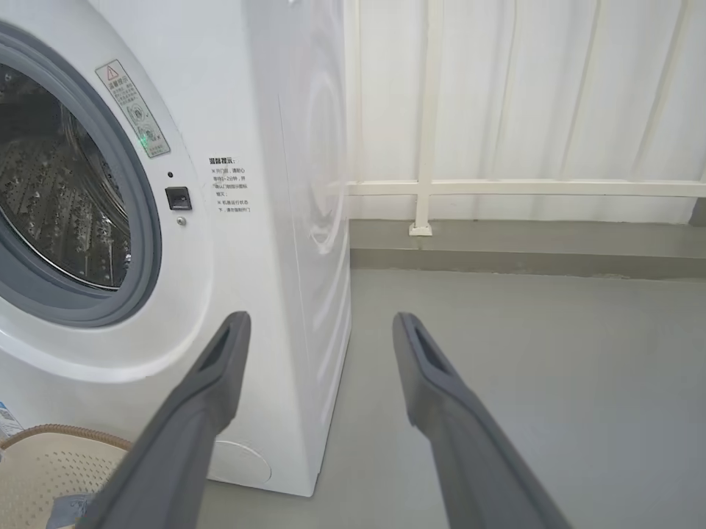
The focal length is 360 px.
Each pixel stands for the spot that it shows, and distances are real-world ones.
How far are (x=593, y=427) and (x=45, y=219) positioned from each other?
0.947m

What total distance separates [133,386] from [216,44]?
401 mm

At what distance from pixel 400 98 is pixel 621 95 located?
54.4 cm

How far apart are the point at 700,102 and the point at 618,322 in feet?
1.963

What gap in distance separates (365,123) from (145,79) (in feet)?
2.666

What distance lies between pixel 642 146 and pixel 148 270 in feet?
3.947

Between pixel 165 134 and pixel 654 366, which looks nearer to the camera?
pixel 165 134

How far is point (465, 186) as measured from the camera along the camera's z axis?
1.055m

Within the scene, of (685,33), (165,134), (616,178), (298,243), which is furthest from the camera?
(616,178)

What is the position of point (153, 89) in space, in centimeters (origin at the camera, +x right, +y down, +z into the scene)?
(-16.0, -14.2, 27.0)

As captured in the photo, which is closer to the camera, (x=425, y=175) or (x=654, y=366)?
(x=654, y=366)

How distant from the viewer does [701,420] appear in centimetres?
62.6

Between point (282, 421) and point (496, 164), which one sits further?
point (496, 164)

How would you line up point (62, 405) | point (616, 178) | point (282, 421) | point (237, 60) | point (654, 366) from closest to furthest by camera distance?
point (237, 60) < point (282, 421) < point (62, 405) < point (654, 366) < point (616, 178)

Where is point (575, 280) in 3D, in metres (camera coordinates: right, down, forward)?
(0.586, 0.042, 1.017)

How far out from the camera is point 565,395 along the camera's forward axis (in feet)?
2.240

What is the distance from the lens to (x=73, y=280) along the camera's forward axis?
480 millimetres

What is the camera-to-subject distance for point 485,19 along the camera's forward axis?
2.931 feet

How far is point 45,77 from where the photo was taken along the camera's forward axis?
268 mm

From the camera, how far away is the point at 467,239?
110.9 centimetres

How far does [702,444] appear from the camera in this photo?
0.587 m

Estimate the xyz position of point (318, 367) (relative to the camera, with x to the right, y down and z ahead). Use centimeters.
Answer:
(-4.8, 14.5, 50.4)

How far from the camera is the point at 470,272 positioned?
41.72 inches
